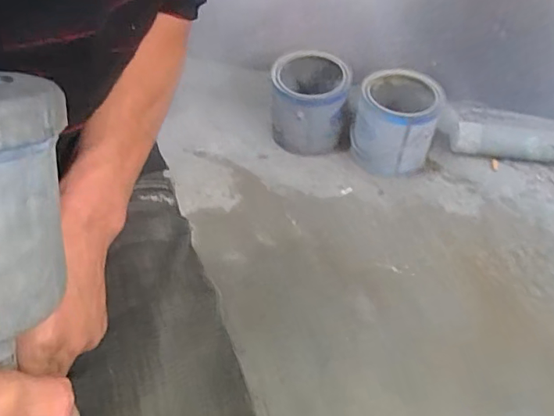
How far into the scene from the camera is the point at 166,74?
43.6 centimetres

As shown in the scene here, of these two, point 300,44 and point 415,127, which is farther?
point 300,44

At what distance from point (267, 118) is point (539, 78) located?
562 mm

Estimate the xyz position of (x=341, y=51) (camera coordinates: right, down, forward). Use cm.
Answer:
(13.4, -32.3, 101.7)

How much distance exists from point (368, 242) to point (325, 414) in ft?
1.07

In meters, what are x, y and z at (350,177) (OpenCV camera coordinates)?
(0.150, -0.063, 1.003)

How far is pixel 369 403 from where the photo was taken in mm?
690

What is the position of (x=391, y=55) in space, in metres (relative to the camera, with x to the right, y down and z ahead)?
(0.237, -0.316, 1.025)

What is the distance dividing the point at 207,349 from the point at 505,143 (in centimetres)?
89.1

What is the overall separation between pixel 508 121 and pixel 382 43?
32.9 cm

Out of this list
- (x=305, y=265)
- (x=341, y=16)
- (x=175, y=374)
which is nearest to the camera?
(x=175, y=374)

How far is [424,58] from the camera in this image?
1032mm

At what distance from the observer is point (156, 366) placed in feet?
1.14

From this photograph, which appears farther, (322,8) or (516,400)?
(322,8)

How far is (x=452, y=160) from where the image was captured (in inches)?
40.68

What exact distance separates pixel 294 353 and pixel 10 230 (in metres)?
0.58

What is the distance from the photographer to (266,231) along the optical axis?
915 millimetres

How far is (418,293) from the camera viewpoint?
0.82m

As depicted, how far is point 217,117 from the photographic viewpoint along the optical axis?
109.2cm

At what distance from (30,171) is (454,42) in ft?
3.15

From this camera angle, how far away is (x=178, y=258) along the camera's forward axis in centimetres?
43.3

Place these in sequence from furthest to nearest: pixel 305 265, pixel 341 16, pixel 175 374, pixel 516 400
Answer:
1. pixel 341 16
2. pixel 305 265
3. pixel 516 400
4. pixel 175 374

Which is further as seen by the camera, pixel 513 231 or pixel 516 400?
pixel 513 231
